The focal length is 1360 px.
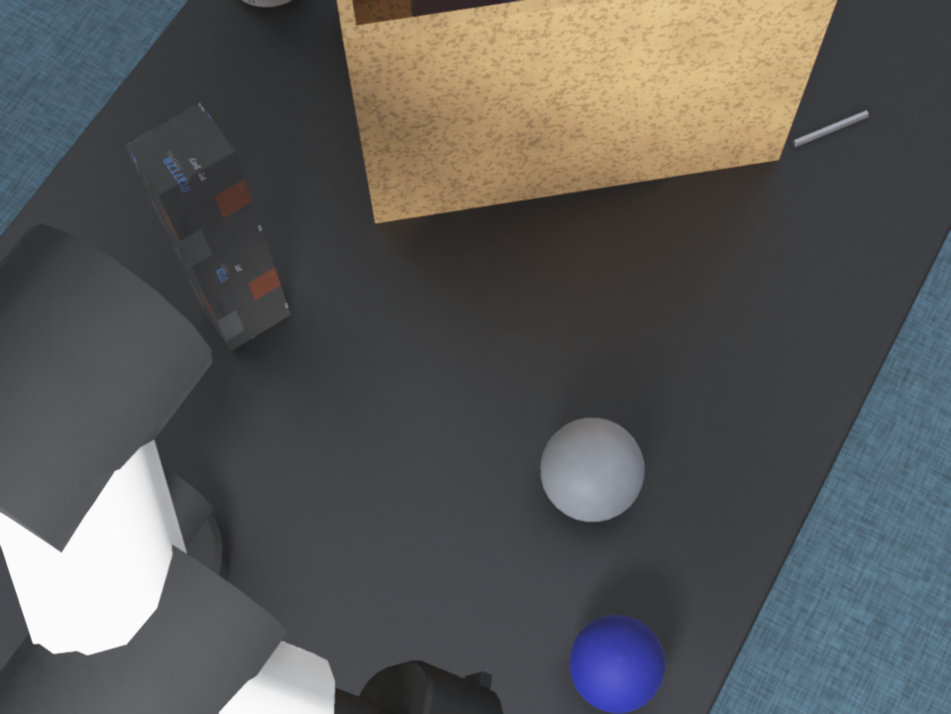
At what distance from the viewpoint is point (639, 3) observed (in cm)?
79.6

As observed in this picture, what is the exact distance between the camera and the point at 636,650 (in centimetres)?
80.5

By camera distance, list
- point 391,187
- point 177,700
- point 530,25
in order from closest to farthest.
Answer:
point 177,700 < point 530,25 < point 391,187

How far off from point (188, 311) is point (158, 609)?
0.506 metres

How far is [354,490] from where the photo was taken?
2.969 ft

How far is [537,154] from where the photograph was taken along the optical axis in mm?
933

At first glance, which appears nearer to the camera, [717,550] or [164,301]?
[164,301]

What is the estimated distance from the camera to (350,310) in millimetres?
956

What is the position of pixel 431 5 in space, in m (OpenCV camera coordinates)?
(-0.030, -0.240, 0.926)

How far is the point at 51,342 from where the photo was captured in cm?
44.1

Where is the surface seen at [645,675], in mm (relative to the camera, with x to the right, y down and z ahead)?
(101, 189, 804)

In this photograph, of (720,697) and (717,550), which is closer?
(717,550)

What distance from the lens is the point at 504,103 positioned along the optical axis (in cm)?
86.8

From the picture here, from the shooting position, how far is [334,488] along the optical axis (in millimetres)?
906

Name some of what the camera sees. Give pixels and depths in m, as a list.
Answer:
- ball (592,469): 0.840 m

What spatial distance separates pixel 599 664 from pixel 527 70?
36.3 cm

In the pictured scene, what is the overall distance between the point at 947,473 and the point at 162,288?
100.4 cm

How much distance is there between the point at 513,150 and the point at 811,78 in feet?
0.851
